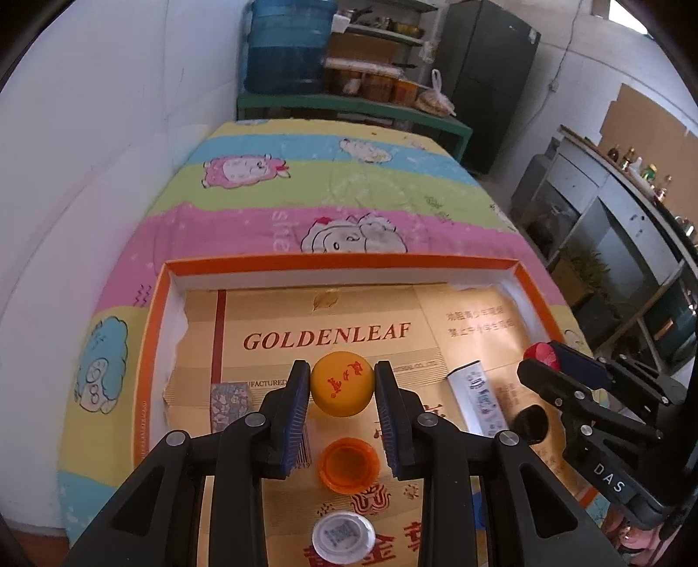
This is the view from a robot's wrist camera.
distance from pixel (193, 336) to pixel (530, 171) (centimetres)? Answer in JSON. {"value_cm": 185.7}
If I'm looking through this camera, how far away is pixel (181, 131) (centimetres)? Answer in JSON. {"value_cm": 30.1}
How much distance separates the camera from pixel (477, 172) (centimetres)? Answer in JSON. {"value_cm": 183.8}
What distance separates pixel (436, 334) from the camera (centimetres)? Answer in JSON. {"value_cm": 18.9}
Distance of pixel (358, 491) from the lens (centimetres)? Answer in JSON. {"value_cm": 10.7}
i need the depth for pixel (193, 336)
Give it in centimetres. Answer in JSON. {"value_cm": 15.7}
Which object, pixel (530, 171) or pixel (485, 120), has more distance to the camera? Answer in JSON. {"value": "pixel (485, 120)"}
